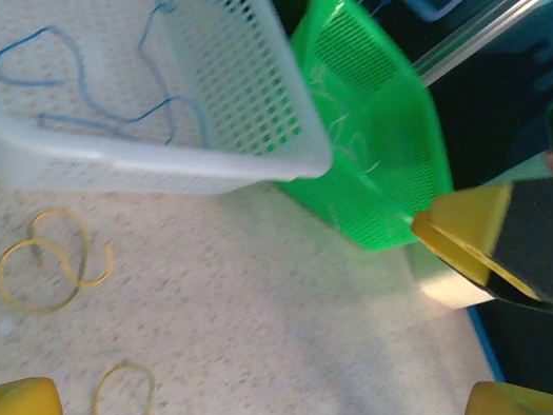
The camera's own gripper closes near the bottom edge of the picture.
what's the in-plane offset to the white basket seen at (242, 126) from the tool tip's line 1.9 cm left, 0.4 cm up.
Work out how far the white basket is from the camera's viewpoint. Approximately 37.8 cm.
